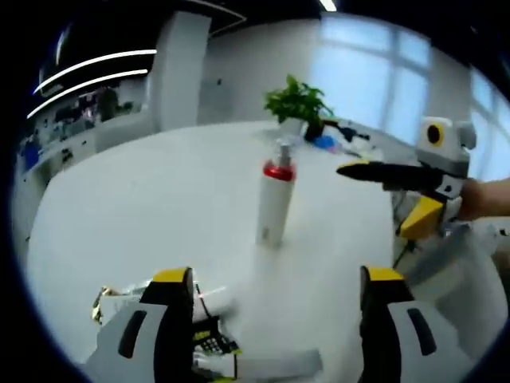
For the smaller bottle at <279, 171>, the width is 3.8 cm.
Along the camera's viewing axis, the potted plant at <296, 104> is 78.9 cm out.
